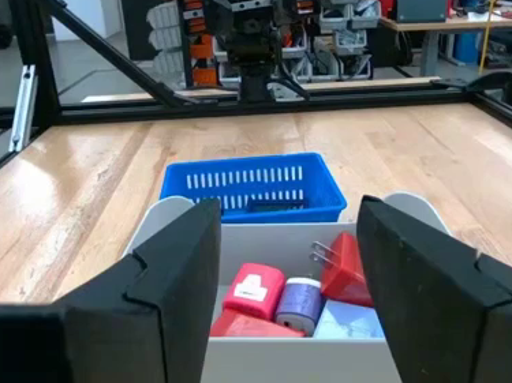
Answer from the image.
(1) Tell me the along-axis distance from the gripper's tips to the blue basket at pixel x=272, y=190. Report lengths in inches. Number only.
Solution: 11.7
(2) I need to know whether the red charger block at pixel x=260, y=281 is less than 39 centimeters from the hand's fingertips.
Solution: Yes.
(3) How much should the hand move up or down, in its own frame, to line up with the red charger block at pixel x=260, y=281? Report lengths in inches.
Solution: 5.5 down
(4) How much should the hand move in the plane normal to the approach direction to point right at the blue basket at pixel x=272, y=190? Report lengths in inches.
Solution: 0.6 right; 5.7 down
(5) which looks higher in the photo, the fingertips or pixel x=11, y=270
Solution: The fingertips.
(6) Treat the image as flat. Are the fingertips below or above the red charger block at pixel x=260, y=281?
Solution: Above.
